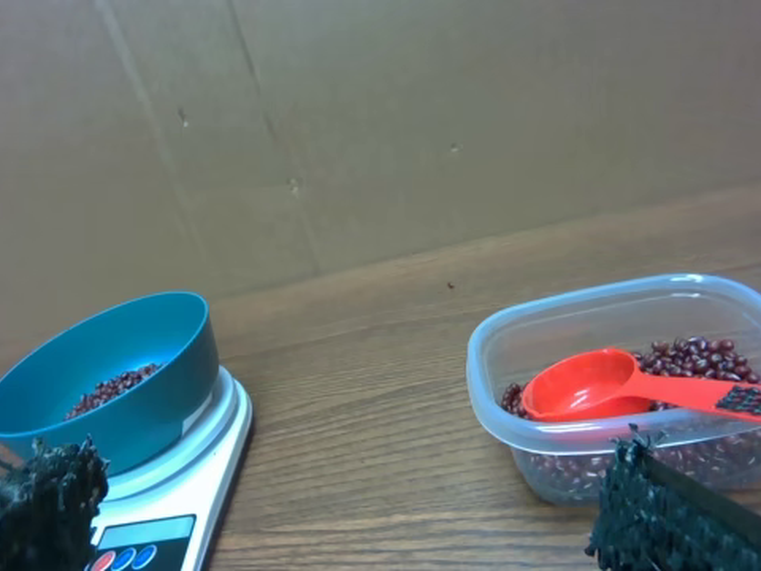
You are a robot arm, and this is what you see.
How far is the blue bowl at (156, 330) in front of your fingers, counting only the gripper's forward direction in m? Roughly is fine. Leave out the unit.
=> 0.32
depth from camera for the scoop at (595, 386)
[m] Roughly is fine. Leave out the unit.
=> 0.30
Estimate the left/right move needed to align the gripper with the blue bowl at (156, 330). [m] Roughly is fine. Leave out the unit. Positive means left.
=> 0.18
